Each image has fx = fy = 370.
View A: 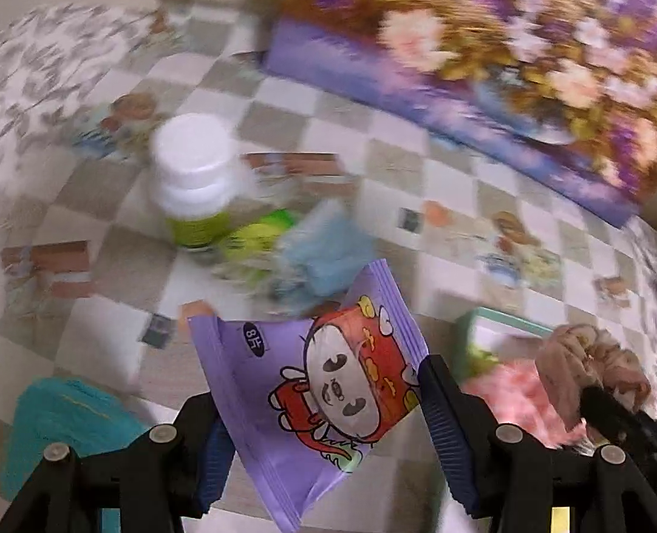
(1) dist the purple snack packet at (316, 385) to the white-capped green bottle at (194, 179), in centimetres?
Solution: 15.6 centimetres
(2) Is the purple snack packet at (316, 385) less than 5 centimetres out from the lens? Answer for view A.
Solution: No
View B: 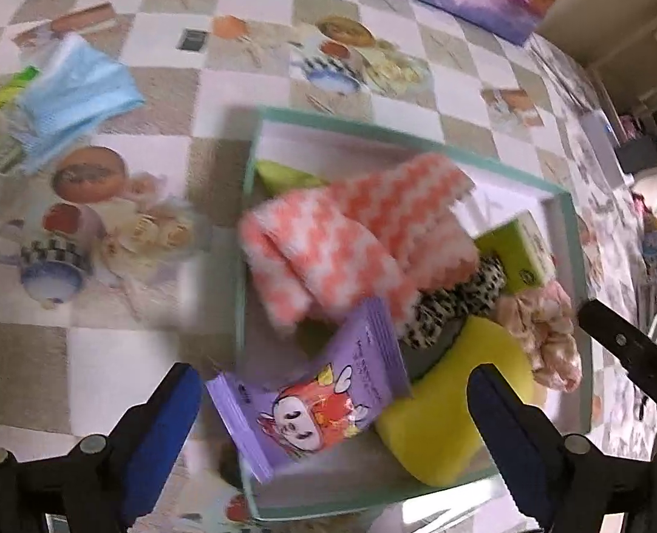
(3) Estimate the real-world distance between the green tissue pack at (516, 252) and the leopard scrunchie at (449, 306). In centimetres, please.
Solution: 5.8 centimetres
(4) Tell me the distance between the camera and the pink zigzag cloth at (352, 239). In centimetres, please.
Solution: 18.8 centimetres
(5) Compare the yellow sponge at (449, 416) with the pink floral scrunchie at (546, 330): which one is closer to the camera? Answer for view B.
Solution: The yellow sponge
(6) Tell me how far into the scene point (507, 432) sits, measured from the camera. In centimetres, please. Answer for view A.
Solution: 7.2 centimetres
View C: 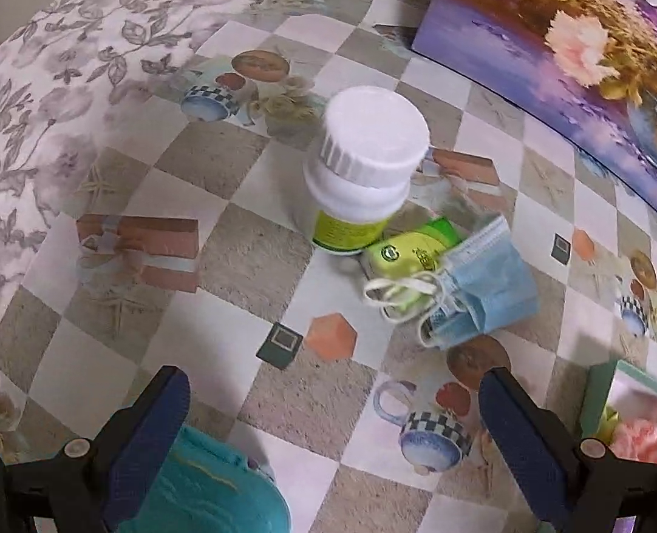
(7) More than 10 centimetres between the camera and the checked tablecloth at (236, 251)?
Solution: Yes
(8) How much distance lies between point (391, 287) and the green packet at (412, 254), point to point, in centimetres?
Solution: 2.9 centimetres
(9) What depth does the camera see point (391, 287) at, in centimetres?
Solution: 21.1 centimetres
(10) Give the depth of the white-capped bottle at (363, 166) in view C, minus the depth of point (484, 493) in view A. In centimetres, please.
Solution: 9.3 centimetres
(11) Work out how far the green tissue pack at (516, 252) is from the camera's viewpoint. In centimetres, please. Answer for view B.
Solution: 21.6 centimetres
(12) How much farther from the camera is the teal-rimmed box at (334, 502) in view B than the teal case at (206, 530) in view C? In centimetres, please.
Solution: 7.7 centimetres
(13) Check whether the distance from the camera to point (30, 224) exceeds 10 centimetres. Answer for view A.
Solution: Yes
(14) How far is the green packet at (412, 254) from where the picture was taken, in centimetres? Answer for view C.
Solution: 22.6 centimetres
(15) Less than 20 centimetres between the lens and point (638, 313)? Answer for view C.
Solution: No
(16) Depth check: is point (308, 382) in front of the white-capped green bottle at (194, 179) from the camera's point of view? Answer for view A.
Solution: Yes
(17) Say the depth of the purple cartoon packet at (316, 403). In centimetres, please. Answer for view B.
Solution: 16.0 centimetres
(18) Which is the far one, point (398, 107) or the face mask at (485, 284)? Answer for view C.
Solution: The face mask at (485, 284)
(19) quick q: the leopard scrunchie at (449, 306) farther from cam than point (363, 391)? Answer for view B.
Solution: Yes
